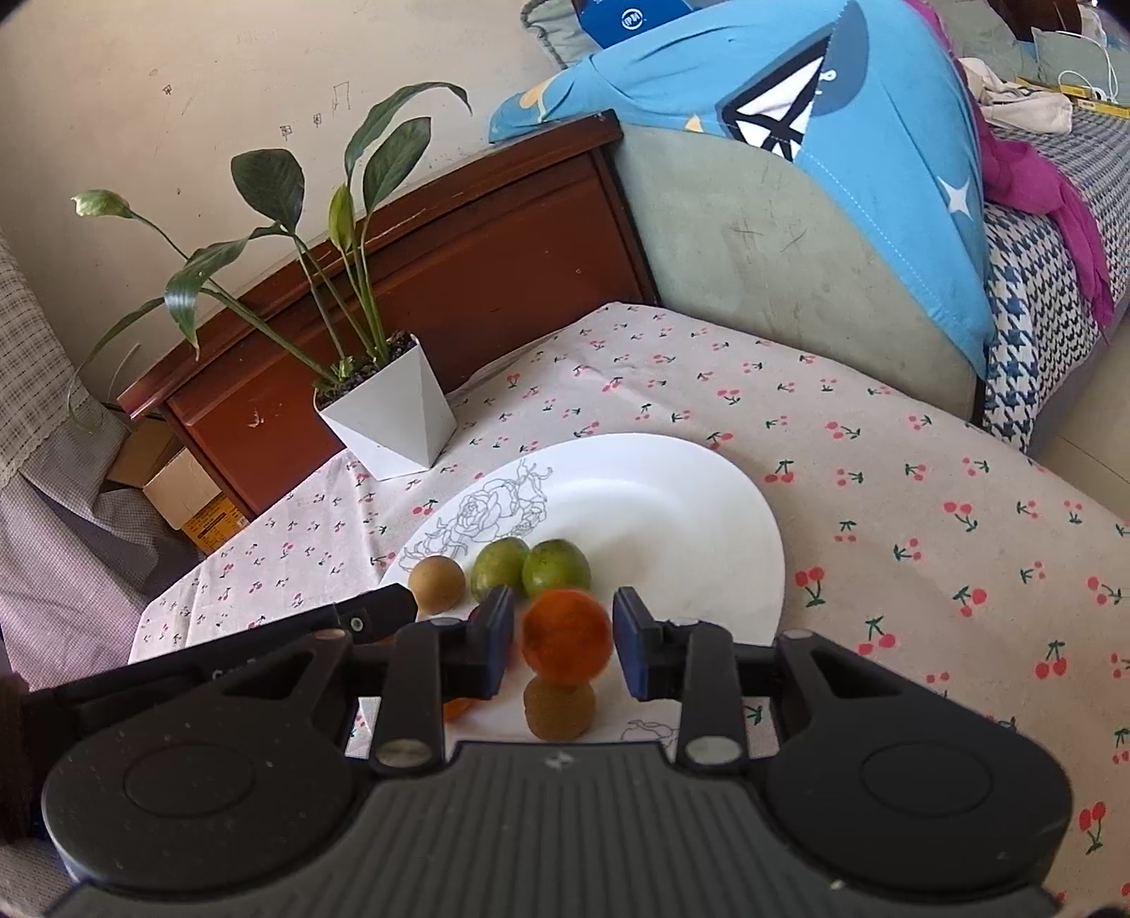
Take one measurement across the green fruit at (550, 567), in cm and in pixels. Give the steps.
Actual span ≈ 2.8 cm
Opposite edges: (522, 572), (587, 562)
Apparent span = √((587 - 522)² + (572 - 562)²) = 66 px
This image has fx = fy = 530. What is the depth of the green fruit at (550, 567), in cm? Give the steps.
Depth = focal length · actual span / apparent span = 530 · 2.8 / 66 = 22.5 cm
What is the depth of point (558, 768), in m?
0.054
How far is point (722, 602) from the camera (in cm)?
19.2
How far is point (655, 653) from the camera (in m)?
0.095
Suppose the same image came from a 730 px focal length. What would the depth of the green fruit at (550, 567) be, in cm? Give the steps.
Depth = focal length · actual span / apparent span = 730 · 2.8 / 66 = 31.0 cm
